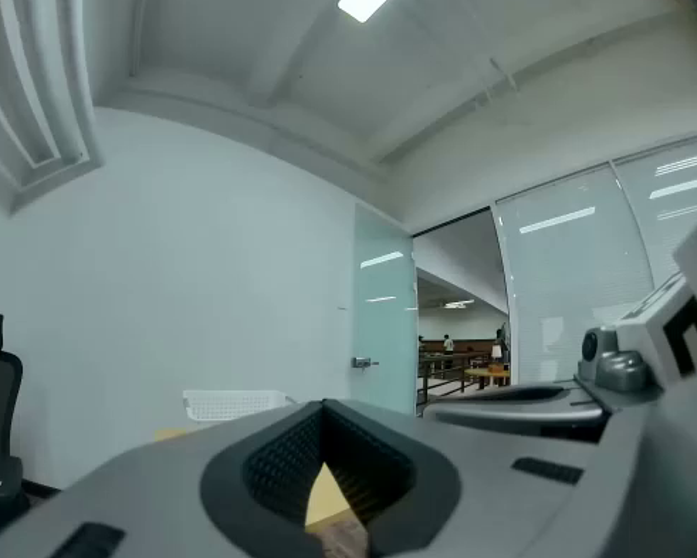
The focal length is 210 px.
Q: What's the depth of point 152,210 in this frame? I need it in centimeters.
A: Around 88.6 cm.
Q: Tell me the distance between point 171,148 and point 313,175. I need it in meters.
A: Looks like 1.089 m.
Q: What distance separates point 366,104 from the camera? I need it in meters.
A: 1.997 m or so.
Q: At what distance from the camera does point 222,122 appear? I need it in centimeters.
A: The camera is 136.6 cm from point 222,122.
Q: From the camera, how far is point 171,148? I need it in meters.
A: Maybe 0.979 m.
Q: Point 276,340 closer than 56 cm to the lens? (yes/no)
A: No
